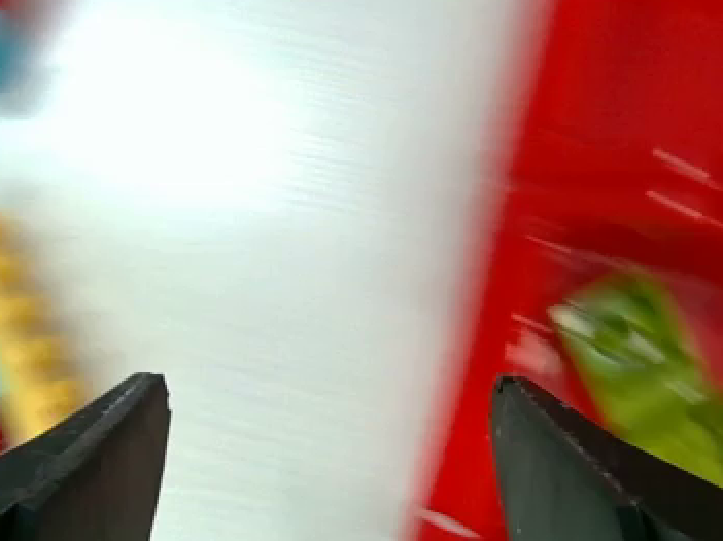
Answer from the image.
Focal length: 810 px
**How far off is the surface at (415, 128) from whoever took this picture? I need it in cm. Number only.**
28.3

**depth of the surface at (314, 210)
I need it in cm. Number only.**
28.2

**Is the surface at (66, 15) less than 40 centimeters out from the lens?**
Yep.

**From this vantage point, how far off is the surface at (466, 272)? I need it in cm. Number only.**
28.0

